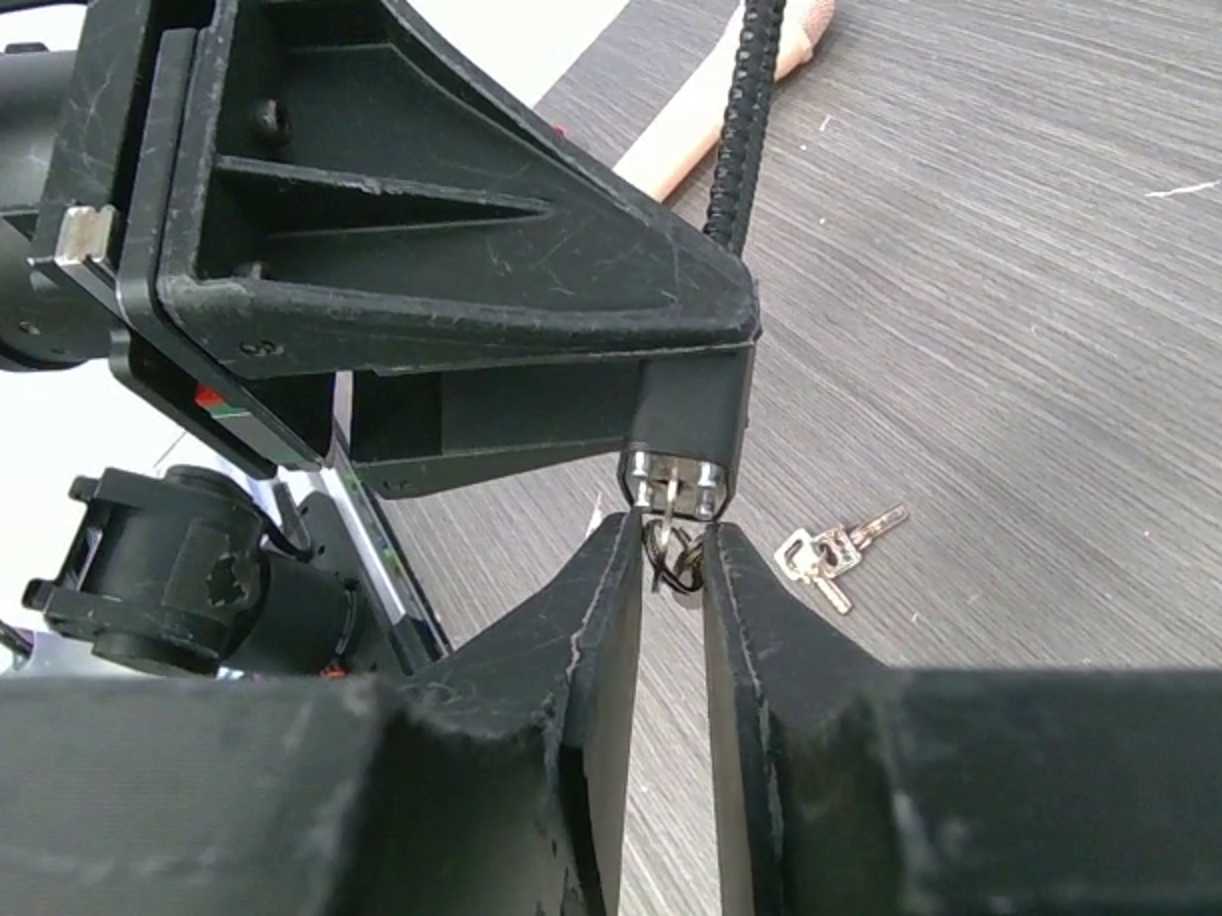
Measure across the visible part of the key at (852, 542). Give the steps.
Real size ≈ 3.9 cm
Edge pixels: (820, 559), (908, 515)
Size in pixels = √((908 - 820)² + (559 - 515)²) = 98 px
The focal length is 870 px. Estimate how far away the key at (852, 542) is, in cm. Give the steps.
Depth = focal length · real size / size in pixels = 870 · 3.9 / 98 = 34.6 cm
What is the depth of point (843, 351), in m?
0.396
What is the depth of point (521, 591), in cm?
43.2
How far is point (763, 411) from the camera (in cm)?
40.5
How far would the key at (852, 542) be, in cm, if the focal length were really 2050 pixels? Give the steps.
Depth = focal length · real size / size in pixels = 2050 · 3.9 / 98 = 81.6 cm
